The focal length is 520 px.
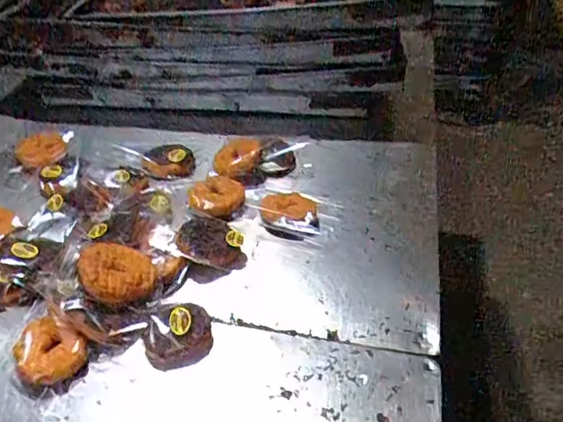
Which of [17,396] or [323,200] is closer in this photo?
[17,396]

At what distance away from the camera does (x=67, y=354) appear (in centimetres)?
70.0

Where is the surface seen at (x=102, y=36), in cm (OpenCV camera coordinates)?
(-37.0, -36.3, 109.0)

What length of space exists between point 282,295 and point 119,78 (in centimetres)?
67.1

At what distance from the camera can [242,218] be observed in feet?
2.97

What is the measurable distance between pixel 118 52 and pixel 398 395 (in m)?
0.88

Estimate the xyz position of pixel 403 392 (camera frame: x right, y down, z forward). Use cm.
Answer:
(16.2, 24.1, 68.3)

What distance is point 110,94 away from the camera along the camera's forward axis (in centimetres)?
121.9

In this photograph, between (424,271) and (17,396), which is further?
(424,271)

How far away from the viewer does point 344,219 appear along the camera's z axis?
2.991 ft

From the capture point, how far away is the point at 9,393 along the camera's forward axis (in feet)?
2.21

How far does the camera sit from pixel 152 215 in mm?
882

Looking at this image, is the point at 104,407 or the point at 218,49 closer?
the point at 104,407

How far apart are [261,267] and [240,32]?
0.43 meters

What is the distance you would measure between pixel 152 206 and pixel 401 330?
47.8 centimetres

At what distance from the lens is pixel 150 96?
1.21 metres

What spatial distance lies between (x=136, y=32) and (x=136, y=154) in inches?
9.77

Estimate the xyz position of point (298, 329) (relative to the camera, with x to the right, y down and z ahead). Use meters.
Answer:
(0.025, 0.176, 0.771)

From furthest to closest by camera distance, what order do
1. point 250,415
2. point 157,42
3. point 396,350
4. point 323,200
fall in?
1. point 157,42
2. point 323,200
3. point 396,350
4. point 250,415

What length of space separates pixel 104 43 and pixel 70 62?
127 millimetres

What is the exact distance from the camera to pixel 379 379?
699 mm

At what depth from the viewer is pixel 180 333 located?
719mm

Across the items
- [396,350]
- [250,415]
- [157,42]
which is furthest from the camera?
[157,42]
